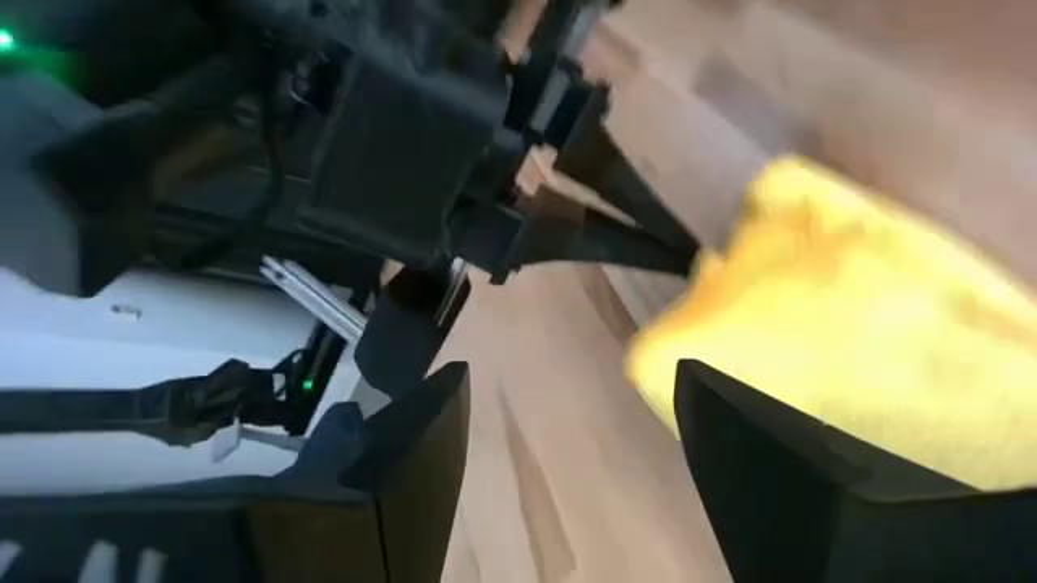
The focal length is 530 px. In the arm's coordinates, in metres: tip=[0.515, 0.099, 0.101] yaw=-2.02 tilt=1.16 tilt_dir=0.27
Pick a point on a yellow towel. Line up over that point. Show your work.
Yellow towel: at (851, 310)
Spot straight below the gripper: (835, 424)
Error right in the image ≈ 0.018 m
Error up in the image ≈ 0.029 m
Image right, in the arm's axes = (cos(yaw), sin(yaw)) = (cos(-2.02), sin(-2.02)) = (-0.434, -0.901)
Image up, in the arm's axes = (-sin(yaw), cos(yaw)) = (0.901, -0.434)
Move = error right · image right + error up · image up = 0.018 · (-0.434, -0.901) + 0.029 · (0.901, -0.434) = (0.018, -0.029) m
Target = tip + move = (0.515, 0.099) + (0.018, -0.029) = (0.533, 0.070) m
Length of the move = √(0.018² + (-0.029)²) = 0.034 m
Lined up to begin with (within 0.02 m)? 0.034 ≥ 0.02, so no
